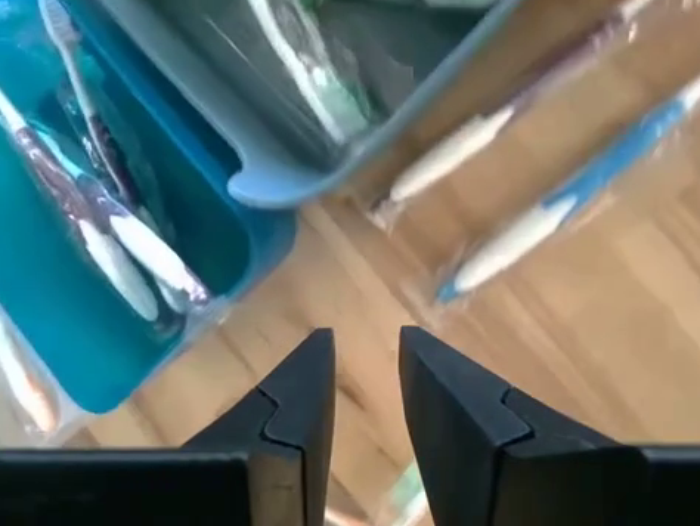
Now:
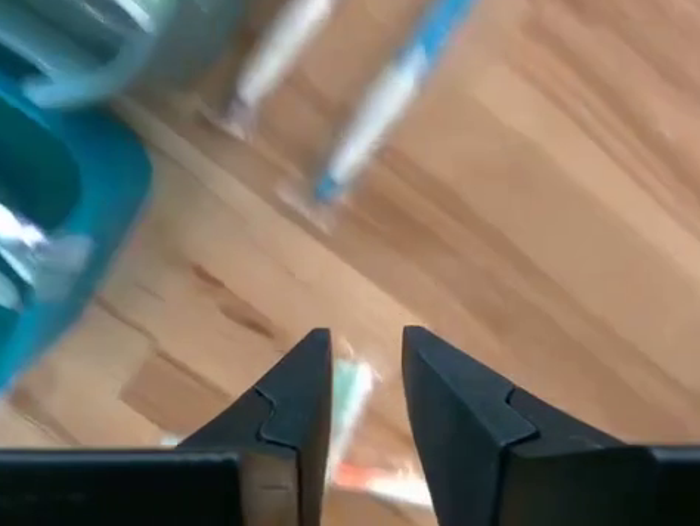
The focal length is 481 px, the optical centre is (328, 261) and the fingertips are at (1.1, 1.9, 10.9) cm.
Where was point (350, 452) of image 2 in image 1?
out of view
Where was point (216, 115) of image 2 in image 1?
[365, 207]
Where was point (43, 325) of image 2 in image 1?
[177, 349]
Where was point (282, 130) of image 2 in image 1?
[422, 233]
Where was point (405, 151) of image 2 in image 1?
[531, 281]
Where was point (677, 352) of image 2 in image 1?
out of view
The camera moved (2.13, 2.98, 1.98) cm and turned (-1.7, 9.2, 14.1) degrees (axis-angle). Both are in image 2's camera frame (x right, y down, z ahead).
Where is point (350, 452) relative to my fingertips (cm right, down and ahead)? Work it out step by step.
Match in image 1: out of view, so can't triangulate
Estimated depth ≈ 23.3 cm
Right of the camera = (x − centre x) × depth ÷ focal length = (350 − 328) × 23.3 ÷ 481 = 1.1 cm
Down from the camera = (y − centre y) × depth ÷ focal length = (452 − 261) × 23.3 ÷ 481 = 9.3 cm
From the fingertips = (right, down, depth) − fingertips = (1.1, 9.3, 23.3) − (1.1, 1.9, 10.9) = (0.0, 7.4, 12.4) cm
Between the fingers? no
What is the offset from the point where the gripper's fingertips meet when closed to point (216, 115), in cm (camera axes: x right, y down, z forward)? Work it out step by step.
Match in image 1: (365, 207)
Lens distortion: small
Without the rotation = (365, 207) rotated by (1.7, -9.2, -14.1) degrees = (272, 195)
Shift in y = 195 − 115 = 80 px
Pixels from centre = 195 − 261 = -66 px
Depth = (focal length × move down − pixels from centre × move ahead) ÷ shift = (481 × 2.98 − (-66) × 1.98) ÷ 80 = (1433.38 − (-130.68)) ÷ 80 = 1564.06 ÷ 80 = 19.6 cm
Right of the camera = (x − centre x) × depth ÷ focal length = (216 − 328) × 19.6 ÷ 481 = -4.6 cm
Down from the camera = (y − centre y) × depth ÷ focal length = (115 − 261) × 19.6 ÷ 481 = -5.9 cm
From the fingertips = (right, down, depth) − fingertips = (-4.6, -5.9, 19.6) − (1.1, 1.9, 10.9) = (-5.7, -7.8, 8.7) cm
Between the fingers? no
